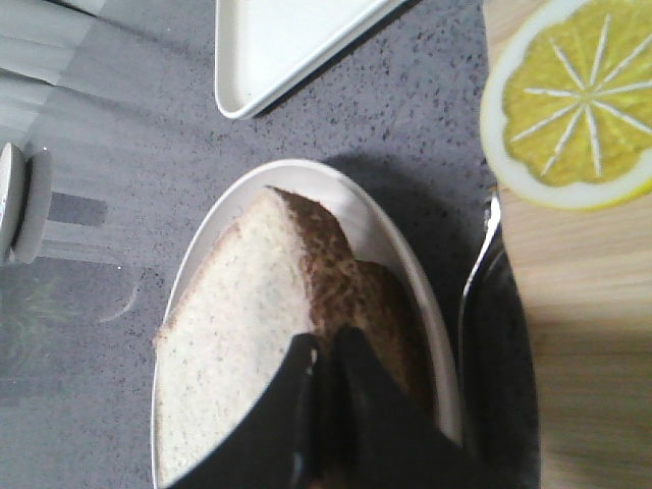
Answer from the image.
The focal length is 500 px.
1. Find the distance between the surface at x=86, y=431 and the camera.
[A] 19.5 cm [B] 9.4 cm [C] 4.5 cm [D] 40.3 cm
D
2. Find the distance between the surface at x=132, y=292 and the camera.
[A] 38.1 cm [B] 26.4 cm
A
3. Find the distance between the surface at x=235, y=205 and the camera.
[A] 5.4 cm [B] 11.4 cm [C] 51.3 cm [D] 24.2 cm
D
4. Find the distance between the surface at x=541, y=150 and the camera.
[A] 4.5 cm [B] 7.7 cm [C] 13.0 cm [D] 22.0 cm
C
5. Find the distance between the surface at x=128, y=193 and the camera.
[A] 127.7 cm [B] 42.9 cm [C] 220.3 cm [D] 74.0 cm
B
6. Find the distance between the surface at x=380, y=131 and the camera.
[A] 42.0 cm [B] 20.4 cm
B
